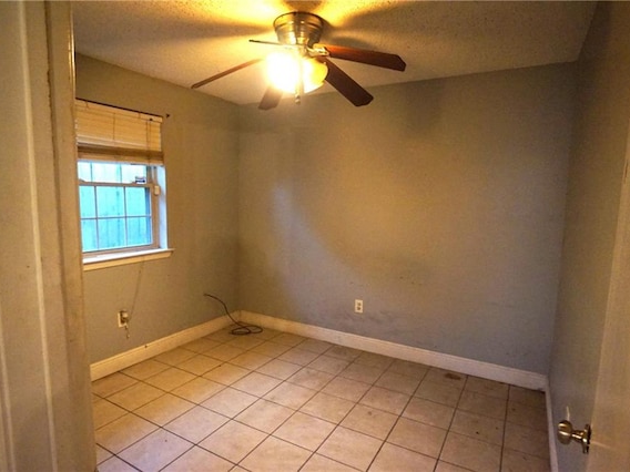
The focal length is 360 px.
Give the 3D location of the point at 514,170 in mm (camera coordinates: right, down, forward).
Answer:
(1449, -481, 2678)

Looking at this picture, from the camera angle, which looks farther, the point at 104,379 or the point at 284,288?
the point at 284,288

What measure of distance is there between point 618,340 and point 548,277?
7.26 feet

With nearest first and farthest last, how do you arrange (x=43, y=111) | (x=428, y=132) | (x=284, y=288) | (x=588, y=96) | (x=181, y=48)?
1. (x=43, y=111)
2. (x=588, y=96)
3. (x=181, y=48)
4. (x=428, y=132)
5. (x=284, y=288)

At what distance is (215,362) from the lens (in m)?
3.00

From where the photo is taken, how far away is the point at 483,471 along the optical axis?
1914mm

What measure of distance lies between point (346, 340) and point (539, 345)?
1.54 metres

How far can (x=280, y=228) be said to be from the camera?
3.66 m

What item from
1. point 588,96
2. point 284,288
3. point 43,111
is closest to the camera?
point 43,111

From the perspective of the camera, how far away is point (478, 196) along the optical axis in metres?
2.80

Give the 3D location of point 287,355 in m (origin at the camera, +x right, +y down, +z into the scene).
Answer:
(-0.25, 1.07, 3.20)

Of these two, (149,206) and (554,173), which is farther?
(149,206)

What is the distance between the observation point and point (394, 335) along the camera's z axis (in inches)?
126

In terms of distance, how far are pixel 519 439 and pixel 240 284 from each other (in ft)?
9.16

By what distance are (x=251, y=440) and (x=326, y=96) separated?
9.17 ft

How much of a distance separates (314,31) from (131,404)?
2.60 meters

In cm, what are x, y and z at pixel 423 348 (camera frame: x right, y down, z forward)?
(92, 96, 310)

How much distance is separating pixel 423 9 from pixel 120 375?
317cm

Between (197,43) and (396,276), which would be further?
(396,276)

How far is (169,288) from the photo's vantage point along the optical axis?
10.4 feet

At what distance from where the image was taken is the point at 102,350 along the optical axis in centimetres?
269

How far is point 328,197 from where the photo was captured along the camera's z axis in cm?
338

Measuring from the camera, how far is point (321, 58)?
1.90m
